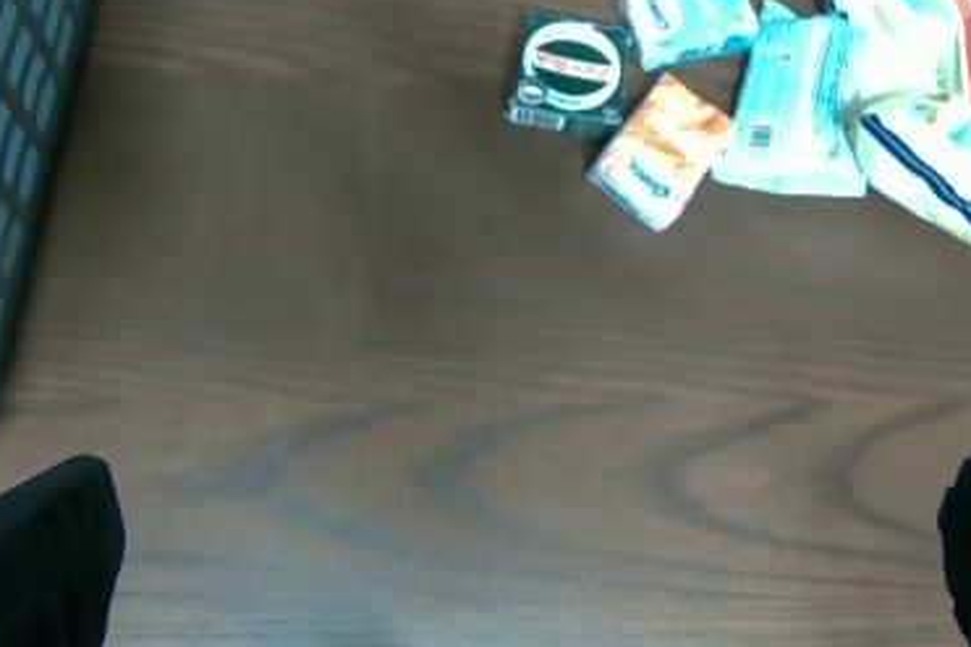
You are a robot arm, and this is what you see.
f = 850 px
Considering only width, is the green packet at pixel (574, 64) too wide to pass between fingers opened to 10 centimeters? Return JSON. -> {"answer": false}
Relative to the green packet at pixel (574, 64), how far left/right, up/down and forward/back is the teal packet at pixel (689, 11), using the camera's directions? (in centimetres) Positive means right and down and forward. Return JSON. -> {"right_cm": 6.8, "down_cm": -3.3, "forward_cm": 1.3}
